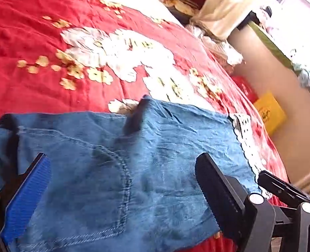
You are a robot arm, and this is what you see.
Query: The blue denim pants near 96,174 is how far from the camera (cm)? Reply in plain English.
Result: Somewhere near 18.6 cm.
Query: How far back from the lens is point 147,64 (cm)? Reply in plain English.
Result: It's roughly 42.3 cm from the lens.
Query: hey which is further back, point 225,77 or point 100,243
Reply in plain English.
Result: point 225,77
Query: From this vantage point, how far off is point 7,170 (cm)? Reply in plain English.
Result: 12.2 cm from the camera.
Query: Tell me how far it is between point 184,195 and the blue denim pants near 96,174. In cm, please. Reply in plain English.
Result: About 12.6 cm, straight-line.
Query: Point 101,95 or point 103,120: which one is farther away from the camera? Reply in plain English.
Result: It would be point 101,95.
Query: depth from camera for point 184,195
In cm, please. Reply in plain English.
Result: It's 25.7 cm away.
